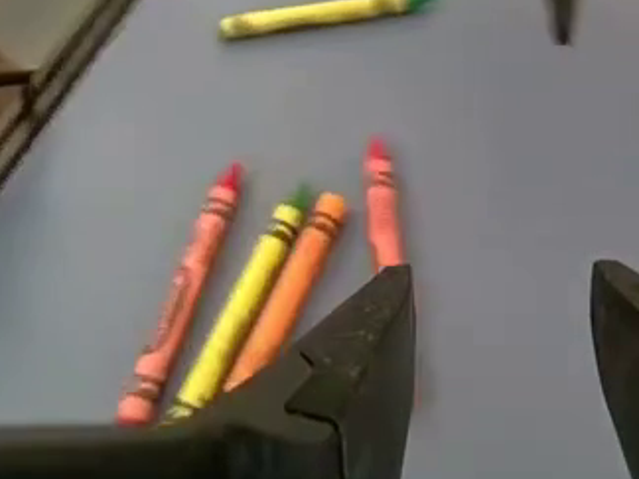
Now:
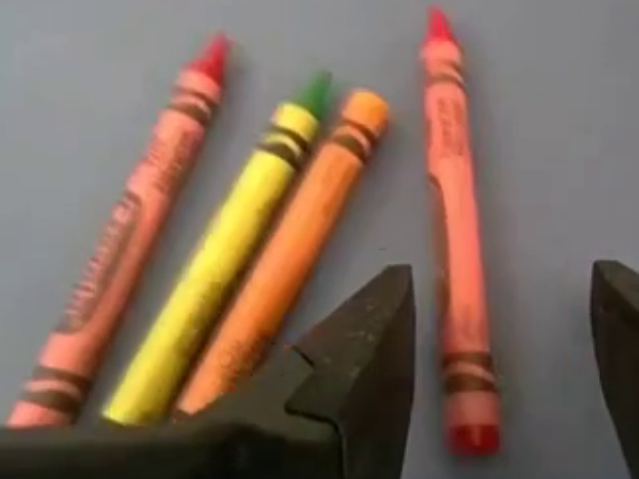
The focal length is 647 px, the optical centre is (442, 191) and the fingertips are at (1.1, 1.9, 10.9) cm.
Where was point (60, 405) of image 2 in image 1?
[148, 397]
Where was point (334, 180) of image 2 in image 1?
[313, 251]
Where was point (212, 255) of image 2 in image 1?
[239, 300]
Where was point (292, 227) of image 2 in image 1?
[289, 282]
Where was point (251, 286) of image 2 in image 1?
[264, 320]
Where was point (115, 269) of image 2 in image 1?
[176, 314]
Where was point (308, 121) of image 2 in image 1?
[295, 214]
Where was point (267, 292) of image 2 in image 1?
[274, 324]
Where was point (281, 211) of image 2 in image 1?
[280, 272]
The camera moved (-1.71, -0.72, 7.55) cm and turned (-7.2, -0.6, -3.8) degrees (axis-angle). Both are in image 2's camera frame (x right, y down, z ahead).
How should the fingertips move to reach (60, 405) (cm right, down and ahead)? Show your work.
In image 1: (148, 397)
Lens distortion: small
Without the rotation = (148, 397) rotated by (7.2, 0.6, 3.8) degrees = (155, 291)
Shift in y = 291 - 405 = -114 px
Pixels from centre = 291 - 191 = 100 px
Depth = (focal length × move down - pixels from centre × move ahead) / shift = (647 × (-0.72) - 100 × 7.55) / (-114) = (-465.84 - 755) / (-114) = -1220.84 / (-114) = 10.7 cm
Right of the camera = (x - centre x) × depth / focal length = (60 - 442) × 10.7 / 647 = -6.3 cm
Down from the camera = (y - centre y) × depth / focal length = (405 - 191) × 10.7 / 647 = 3.5 cm
From the fingertips = (right, down, depth) - fingertips = (-6.3, 3.5, 10.7) - (1.1, 1.9, 10.9) = (-7.4, 1.6, -0.2) cm
Is that point where the fingertips would close? no
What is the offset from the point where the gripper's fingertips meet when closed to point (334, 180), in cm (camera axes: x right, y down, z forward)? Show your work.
In image 1: (313, 251)
Lens distortion: small
Without the rotation = (313, 251) rotated by (7.2, 0.6, 3.8) degrees = (319, 161)
Shift in y = 161 - 180 = -19 px
Pixels from centre = 161 - 191 = -30 px
Depth = (focal length × move down - pixels from centre × move ahead) / shift = (647 × (-0.72) - (-30) × 7.55) / (-19) = (-465.84 - (-226.5)) / (-19) = -239.34 / (-19) = 12.6 cm
Right of the camera = (x - centre x) × depth / focal length = (334 - 442) × 12.6 / 647 = -2.1 cm
Down from the camera = (y - centre y) × depth / focal length = (180 - 191) × 12.6 / 647 = -0.2 cm
From the fingertips = (right, down, depth) - fingertips = (-2.1, -0.2, 12.6) - (1.1, 1.9, 10.9) = (-3.2, -2.1, 1.7) cm
Is that point where the fingertips would close? no
